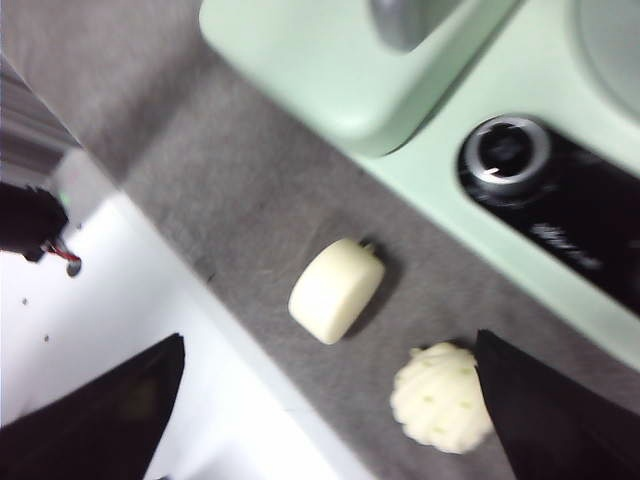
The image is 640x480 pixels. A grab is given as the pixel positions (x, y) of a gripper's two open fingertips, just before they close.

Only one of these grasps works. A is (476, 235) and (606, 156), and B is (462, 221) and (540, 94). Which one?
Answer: B

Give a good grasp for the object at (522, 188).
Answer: [[467, 206], [536, 109]]

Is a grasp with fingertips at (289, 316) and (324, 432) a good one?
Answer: No

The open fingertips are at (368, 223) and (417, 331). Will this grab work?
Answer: No

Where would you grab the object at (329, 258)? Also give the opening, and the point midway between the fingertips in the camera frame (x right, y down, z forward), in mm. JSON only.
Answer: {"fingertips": [[303, 265], [386, 317]], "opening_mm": 68, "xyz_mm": [10, 34, 295]}

